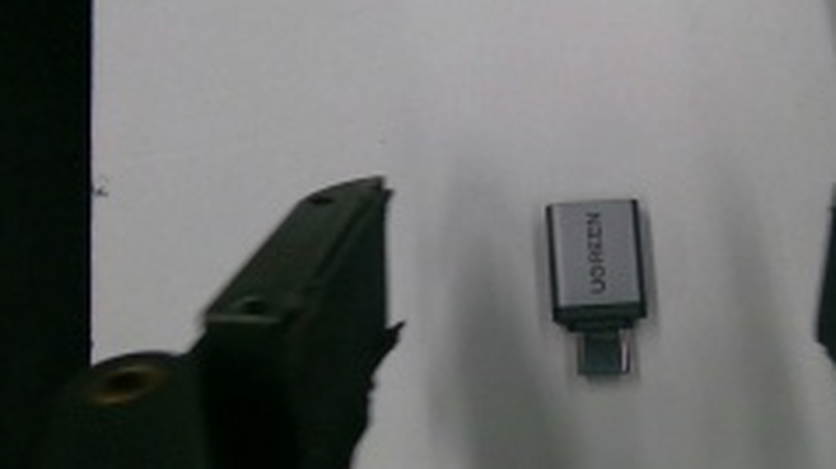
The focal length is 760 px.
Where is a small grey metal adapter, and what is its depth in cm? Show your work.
Pixel: (596, 257)
Endpoints: (591, 205), (605, 376)
Apparent span = sqrt((605 - 591)^2 + (376 - 205)^2) = 172 px
True span ≈ 2.6 cm
Distance = focal length * true span / apparent span = 760 * 2.6 / 172 = 11.5 cm
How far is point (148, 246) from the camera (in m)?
0.128
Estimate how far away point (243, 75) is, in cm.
13.4
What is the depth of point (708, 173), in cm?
12.5
